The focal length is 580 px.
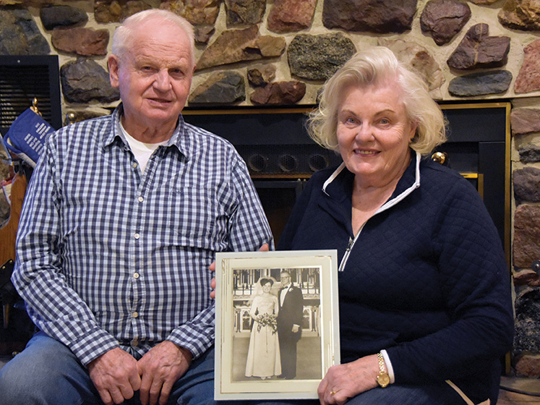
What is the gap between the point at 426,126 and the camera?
4.66 ft

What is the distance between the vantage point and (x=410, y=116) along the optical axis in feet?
4.61

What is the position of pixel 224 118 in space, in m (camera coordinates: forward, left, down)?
(2.37, 0.19, -0.34)

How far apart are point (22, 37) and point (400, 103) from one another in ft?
5.66

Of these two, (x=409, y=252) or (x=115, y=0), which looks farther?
(x=115, y=0)

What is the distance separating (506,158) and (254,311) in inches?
53.1

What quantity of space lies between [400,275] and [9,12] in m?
1.98

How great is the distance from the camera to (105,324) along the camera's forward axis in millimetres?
1493

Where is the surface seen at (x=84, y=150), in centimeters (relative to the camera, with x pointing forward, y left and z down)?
(159, 51, -14)

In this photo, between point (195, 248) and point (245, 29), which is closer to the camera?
point (195, 248)

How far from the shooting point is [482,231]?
126cm

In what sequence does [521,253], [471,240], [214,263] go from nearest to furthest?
[471,240] → [214,263] → [521,253]

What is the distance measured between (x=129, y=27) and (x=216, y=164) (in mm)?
458

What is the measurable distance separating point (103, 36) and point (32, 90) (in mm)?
384

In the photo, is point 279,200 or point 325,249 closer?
point 325,249

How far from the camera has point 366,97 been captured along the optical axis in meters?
1.39

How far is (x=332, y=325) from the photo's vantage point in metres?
1.27

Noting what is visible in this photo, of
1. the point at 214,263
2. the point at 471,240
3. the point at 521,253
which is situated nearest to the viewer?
the point at 471,240

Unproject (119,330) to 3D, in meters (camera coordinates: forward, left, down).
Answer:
(1.49, 0.39, 0.33)

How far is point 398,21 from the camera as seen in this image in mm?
2188

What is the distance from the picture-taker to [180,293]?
1525 millimetres

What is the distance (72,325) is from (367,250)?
0.74m

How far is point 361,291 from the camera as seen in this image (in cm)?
133
